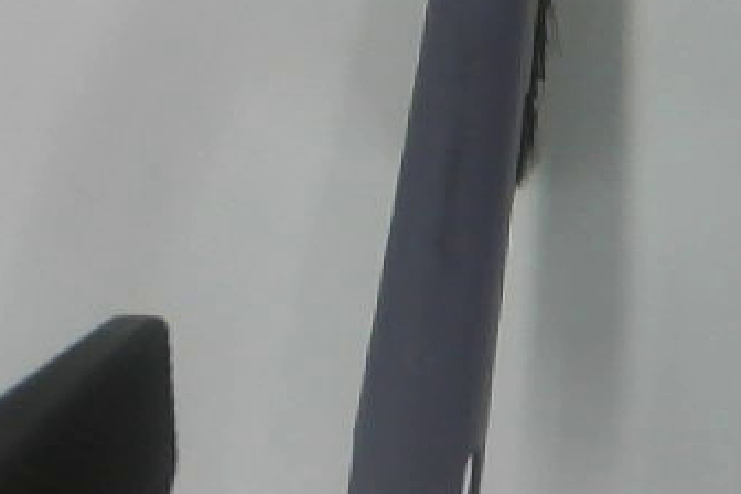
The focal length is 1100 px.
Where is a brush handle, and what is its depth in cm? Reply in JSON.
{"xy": [420, 431], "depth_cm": 23.1}
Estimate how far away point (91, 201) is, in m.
0.397
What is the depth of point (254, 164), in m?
0.400
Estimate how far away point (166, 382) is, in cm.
11.7
